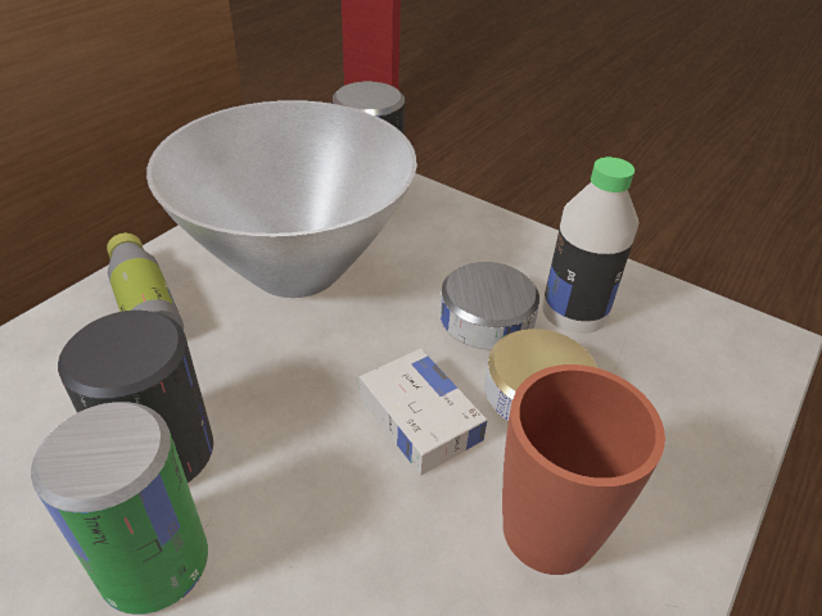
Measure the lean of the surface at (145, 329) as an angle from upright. 90 deg
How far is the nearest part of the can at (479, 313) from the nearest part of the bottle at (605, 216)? 0.4 in
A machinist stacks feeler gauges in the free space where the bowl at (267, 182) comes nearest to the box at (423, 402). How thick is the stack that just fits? 3.7 in
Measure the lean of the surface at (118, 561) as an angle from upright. 0 deg
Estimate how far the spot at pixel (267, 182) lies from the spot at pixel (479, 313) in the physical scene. 10.1 in
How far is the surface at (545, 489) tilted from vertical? 3 deg
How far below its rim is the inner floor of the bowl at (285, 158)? 4.4 in
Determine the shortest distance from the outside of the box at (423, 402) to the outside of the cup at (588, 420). 1.8 in
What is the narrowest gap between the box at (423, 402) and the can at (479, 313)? 1.8 in
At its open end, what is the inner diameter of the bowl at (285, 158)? 8.4 in
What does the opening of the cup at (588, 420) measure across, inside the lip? 2.9 in
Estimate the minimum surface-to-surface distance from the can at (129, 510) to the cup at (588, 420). 7.1 in
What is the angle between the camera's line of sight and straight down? 48 deg
